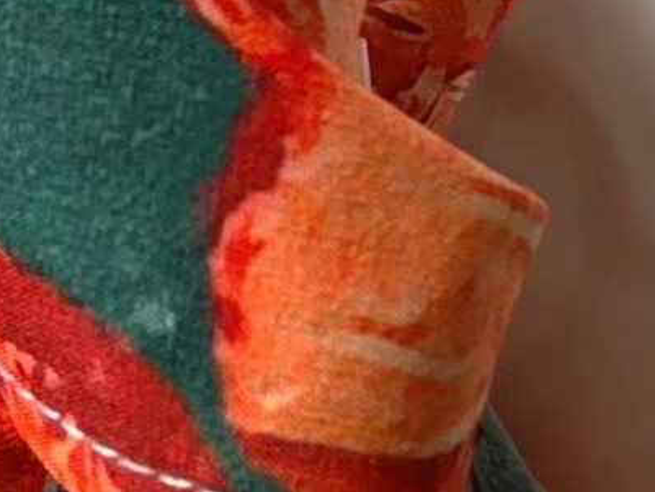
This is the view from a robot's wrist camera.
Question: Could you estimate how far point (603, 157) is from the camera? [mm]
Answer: Somewhere near 215mm.

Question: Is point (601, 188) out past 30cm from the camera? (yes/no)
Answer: No

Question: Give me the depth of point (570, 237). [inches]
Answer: The camera is 8.6in from point (570, 237).

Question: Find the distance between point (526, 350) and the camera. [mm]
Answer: That's 226mm.

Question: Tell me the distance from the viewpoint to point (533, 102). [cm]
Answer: 21.6cm or so.

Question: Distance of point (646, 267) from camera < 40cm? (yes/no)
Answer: Yes

